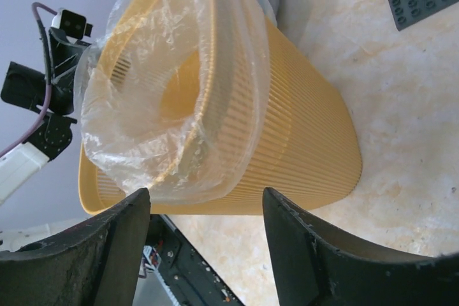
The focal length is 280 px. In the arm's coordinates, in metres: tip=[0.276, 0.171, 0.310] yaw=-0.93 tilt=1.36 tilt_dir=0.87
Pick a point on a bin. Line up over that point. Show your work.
Bin: at (305, 159)
Spot straight below the gripper: (386, 234)
Offset right in the picture ≈ -0.013 m
Offset up in the picture ≈ 0.061 m
Picture right, in the arm's axes = (cos(yaw), sin(yaw)) = (cos(-0.93), sin(-0.93)) = (0.598, -0.802)
Picture up, in the arm's axes = (-sin(yaw), cos(yaw)) = (0.802, 0.598)
Move = offset right × picture right + offset up × picture up = -0.013 × (0.598, -0.802) + 0.061 × (0.802, 0.598) = (0.041, 0.047) m
Target = tip + move = (0.276, 0.171) + (0.041, 0.047) = (0.317, 0.218) m
Length of the move = √(0.041² + 0.047²) = 0.062 m
Already lined up (within 0.02 m)? 0.062 ≥ 0.02, so no
